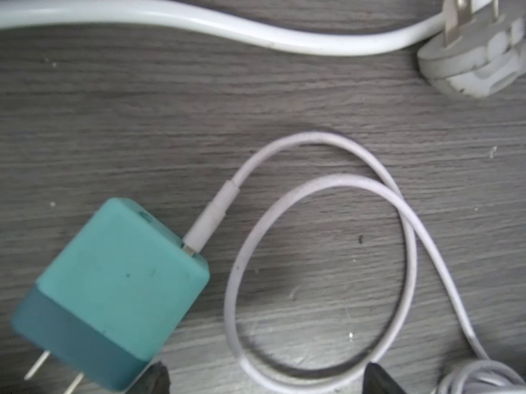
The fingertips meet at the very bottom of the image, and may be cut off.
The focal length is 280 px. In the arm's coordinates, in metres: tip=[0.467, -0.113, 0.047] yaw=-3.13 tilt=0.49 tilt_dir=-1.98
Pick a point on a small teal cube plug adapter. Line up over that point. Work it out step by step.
Small teal cube plug adapter: pixel (104, 306)
Where the gripper would land: (247, 351)
Error right in the image ≈ -0.045 m
Error up in the image ≈ 0.030 m
Image right, in the arm's axes = (cos(yaw), sin(yaw)) = (cos(-3.13), sin(-3.13)) = (-1.000, -0.012)
Image up, in the arm's axes = (-sin(yaw), cos(yaw)) = (0.012, -1.000)
Move = error right × image right + error up × image up = -0.045 × (-1.000, -0.012) + 0.030 × (0.012, -1.000) = (0.045, -0.029) m
New position = tip + move = (0.467, -0.113) + (0.045, -0.029) = (0.512, -0.142) m
Length of the move = √(0.045² + (-0.029)²) = 0.054 m
Lined up before the move (within 0.02 m)? 0.054 ≥ 0.02, so no
